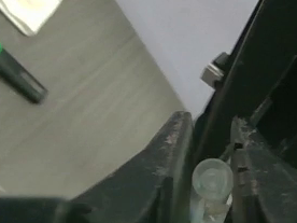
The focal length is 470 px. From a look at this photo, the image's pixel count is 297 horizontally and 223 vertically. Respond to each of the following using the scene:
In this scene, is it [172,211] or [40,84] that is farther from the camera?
[40,84]

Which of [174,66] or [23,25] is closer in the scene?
[23,25]

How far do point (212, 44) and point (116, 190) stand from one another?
0.711m

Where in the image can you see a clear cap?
(210, 191)

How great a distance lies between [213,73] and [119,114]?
17.75 inches

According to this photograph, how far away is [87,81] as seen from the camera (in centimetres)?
64.1

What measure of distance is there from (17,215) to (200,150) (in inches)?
5.62

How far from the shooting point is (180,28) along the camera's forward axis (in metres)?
0.785

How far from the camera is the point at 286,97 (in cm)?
16.7

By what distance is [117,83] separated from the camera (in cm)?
68.8

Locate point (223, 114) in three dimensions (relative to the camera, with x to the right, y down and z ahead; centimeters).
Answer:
(2.8, 0.1, 16.8)

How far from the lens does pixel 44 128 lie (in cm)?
55.2

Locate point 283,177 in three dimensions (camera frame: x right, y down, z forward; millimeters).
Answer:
(26, 12, 87)

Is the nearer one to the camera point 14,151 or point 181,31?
point 14,151

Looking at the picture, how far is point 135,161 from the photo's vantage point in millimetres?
101

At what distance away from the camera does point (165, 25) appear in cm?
79.3

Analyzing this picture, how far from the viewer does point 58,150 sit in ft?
1.829

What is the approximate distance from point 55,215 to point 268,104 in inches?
5.57
